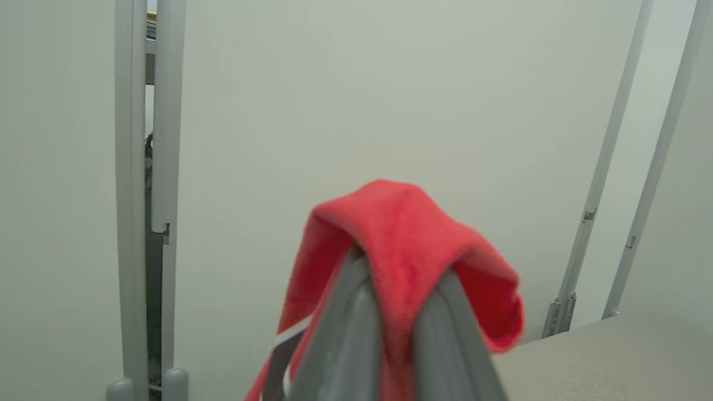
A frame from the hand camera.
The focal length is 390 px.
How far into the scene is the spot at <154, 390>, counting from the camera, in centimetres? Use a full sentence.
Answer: Relative to the camera, the spot at <154, 390> sits at a depth of 66 centimetres.
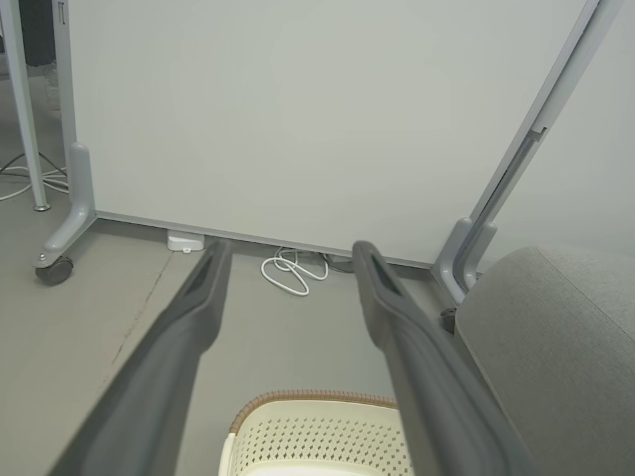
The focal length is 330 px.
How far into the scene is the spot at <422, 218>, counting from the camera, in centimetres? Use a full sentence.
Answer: Relative to the camera, the spot at <422, 218> sits at a depth of 87 centimetres.
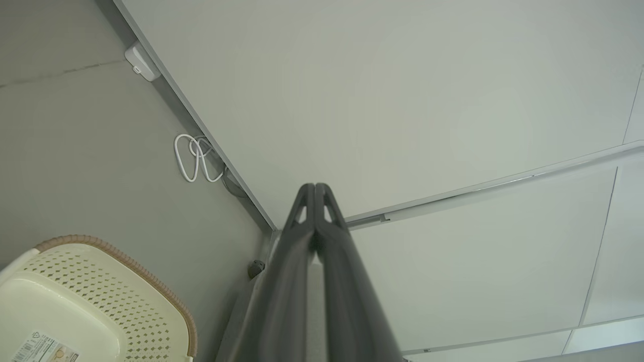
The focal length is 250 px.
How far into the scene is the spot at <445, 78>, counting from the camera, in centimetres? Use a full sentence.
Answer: Relative to the camera, the spot at <445, 78> sits at a depth of 63 centimetres.
